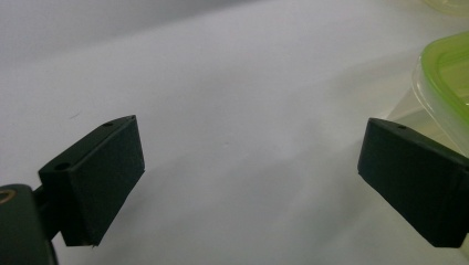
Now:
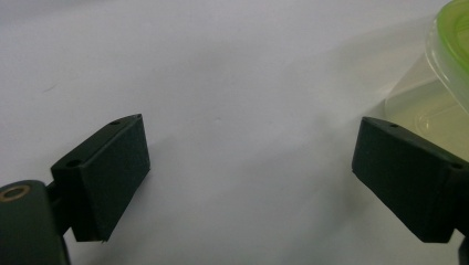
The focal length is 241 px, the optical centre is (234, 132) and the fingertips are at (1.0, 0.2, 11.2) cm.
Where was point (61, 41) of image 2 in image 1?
[85, 73]
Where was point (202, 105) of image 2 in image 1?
[210, 130]
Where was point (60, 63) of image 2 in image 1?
[84, 92]
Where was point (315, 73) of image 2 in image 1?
[316, 100]
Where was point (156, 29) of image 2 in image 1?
[169, 60]
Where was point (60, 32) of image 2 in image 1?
[84, 65]
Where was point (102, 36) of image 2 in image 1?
[121, 68]
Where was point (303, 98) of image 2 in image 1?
[305, 124]
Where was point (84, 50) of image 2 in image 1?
[105, 80]
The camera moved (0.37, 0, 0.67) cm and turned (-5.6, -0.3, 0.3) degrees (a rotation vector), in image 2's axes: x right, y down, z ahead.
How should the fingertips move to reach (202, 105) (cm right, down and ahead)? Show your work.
Same point in image 1: (210, 130)
Lens distortion: small
Corrected for the turn = (210, 130) rotated by (5.6, 0.3, -0.3) degrees = (211, 106)
Disparity in x = 211 - 202 = 9 px, too small to triangulate
Depth ~ 11.7 cm
Right of the camera = (x - centre x) * depth / focal length = (202 - 234) * 11.7 / 241 = -1.6 cm
Down from the camera = (y - centre y) * depth / focal length = (105 - 132) * 11.7 / 241 = -1.3 cm
From the fingertips = (right, down, depth) - fingertips = (-1.6, -1.3, 11.7) - (1.0, 0.2, 11.2) = (-2.6, -1.5, 0.5) cm
Would the fingertips close on that exact spot? maybe
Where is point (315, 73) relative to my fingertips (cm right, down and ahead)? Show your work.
Same point in image 1: (316, 100)
Lens distortion: small
Corrected for the turn = (316, 100) rotated by (5.6, 0.3, -0.3) degrees = (319, 75)
Disparity in x = 319 - 315 = 4 px, too small to triangulate
Depth ~ 13.4 cm
Right of the camera = (x - centre x) * depth / focal length = (315 - 234) * 13.4 / 241 = 4.5 cm
Down from the camera = (y - centre y) * depth / focal length = (73 - 132) * 13.4 / 241 = -3.3 cm
From the fingertips = (right, down, depth) - fingertips = (4.5, -3.3, 13.4) - (1.0, 0.2, 11.2) = (3.5, -3.5, 2.2) cm
Would the fingertips close on that exact spot? no
